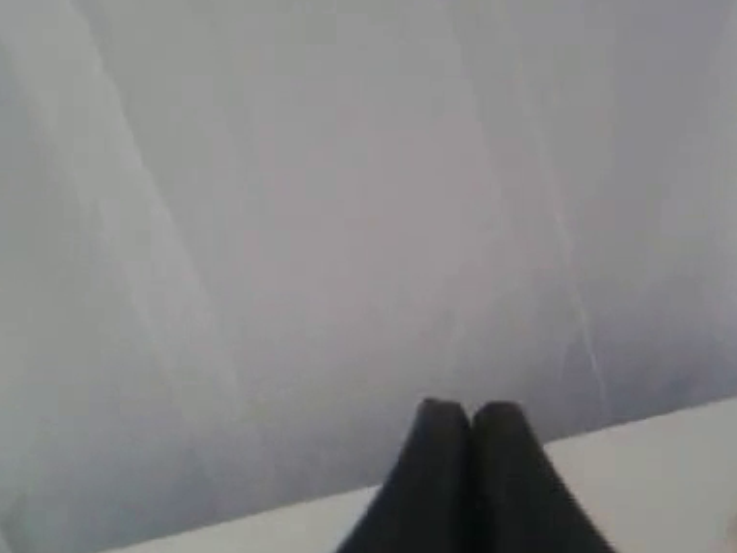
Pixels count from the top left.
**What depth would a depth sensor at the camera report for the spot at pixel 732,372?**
0.830 metres

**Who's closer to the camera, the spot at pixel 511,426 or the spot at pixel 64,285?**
the spot at pixel 511,426

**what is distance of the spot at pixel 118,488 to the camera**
0.860 metres

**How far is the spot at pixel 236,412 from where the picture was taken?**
0.829 metres

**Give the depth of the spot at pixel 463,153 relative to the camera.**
0.734 metres

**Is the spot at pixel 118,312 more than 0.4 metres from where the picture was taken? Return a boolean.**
true

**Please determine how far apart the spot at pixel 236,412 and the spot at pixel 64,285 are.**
0.174 metres

